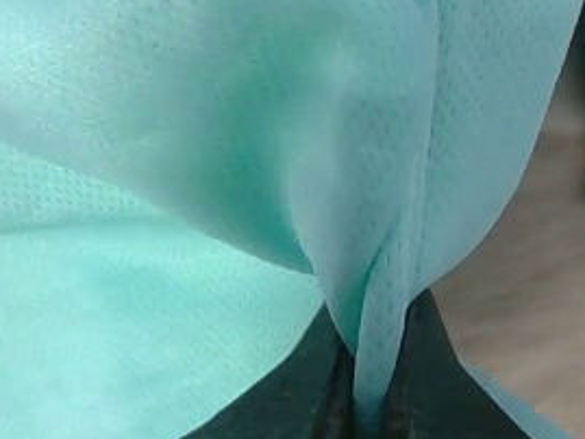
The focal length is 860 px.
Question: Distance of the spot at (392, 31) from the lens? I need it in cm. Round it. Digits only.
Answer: 11

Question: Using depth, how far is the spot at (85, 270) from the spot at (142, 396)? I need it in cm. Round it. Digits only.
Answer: 3

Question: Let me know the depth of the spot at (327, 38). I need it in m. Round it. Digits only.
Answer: 0.11

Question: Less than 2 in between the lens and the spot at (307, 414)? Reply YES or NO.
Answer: NO

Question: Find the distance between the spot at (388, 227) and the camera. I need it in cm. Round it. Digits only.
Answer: 12

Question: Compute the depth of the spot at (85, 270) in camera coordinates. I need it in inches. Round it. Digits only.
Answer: 7

